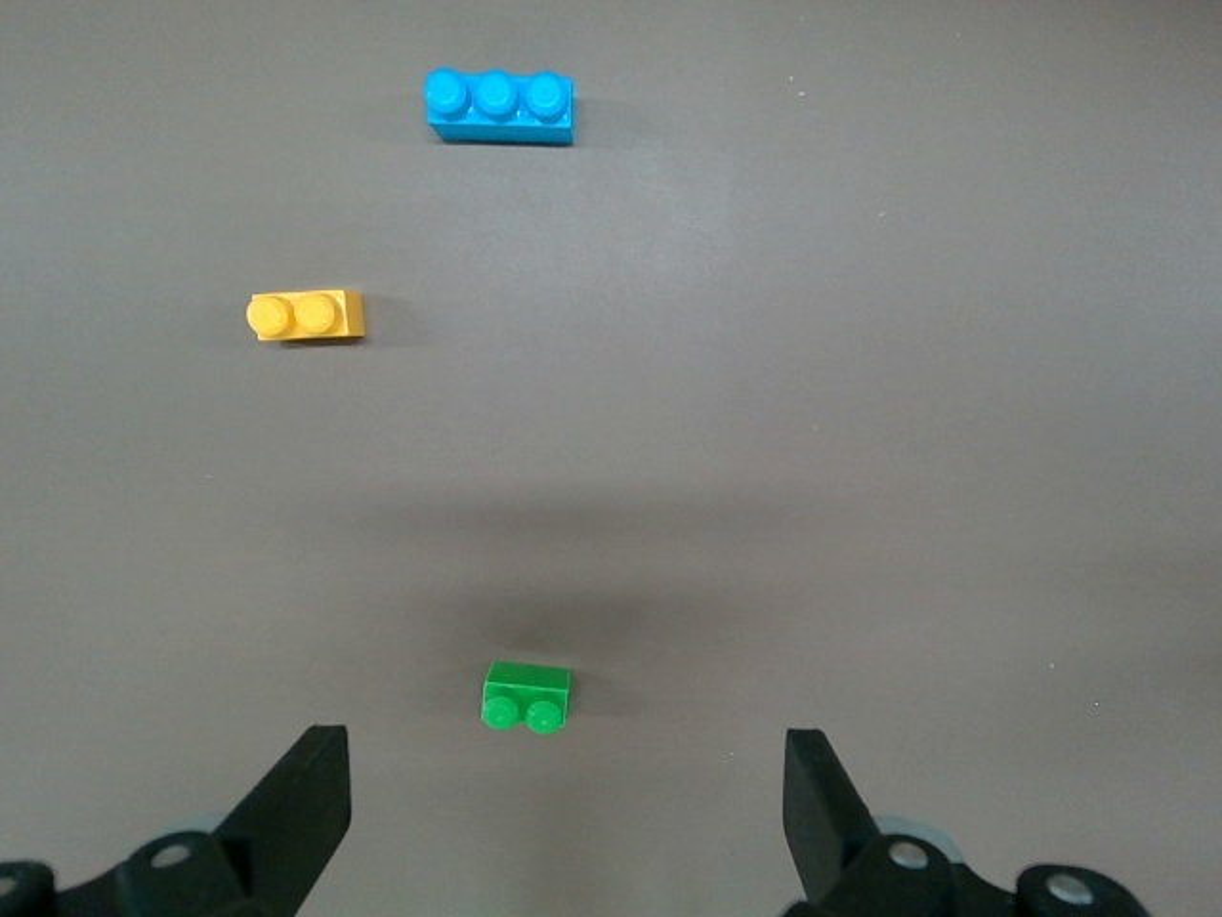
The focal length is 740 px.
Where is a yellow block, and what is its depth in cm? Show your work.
Pixel: (316, 314)
Endpoints: (247, 318), (361, 313)
Apparent span = sqrt((361 - 247)^2 + (318 - 313)^2) = 114 px
Actual span: about 7.3 cm
Distance = focal length * actual span / apparent span = 740 * 7.3 / 114 = 47.4 cm
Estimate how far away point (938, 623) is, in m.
0.59
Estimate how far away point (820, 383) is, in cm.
55.2
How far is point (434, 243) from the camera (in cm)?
52.8
